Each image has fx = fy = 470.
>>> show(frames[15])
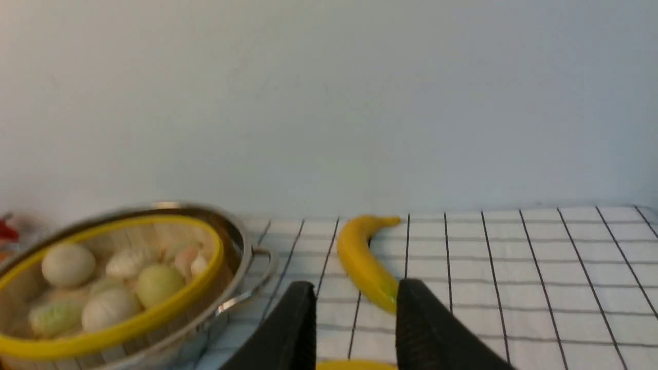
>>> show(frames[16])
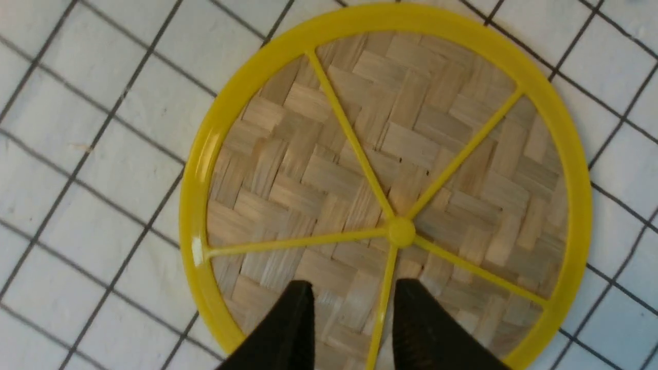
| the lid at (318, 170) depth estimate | 0.240 metres. |
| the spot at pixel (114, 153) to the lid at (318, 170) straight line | 0.115 metres. |
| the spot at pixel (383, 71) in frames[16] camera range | 0.240 metres. |
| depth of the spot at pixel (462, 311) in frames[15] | 0.472 metres. |
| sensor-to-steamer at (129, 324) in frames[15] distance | 0.382 metres. |
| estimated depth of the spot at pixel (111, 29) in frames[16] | 0.256 metres. |
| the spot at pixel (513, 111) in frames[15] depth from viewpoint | 0.528 metres. |
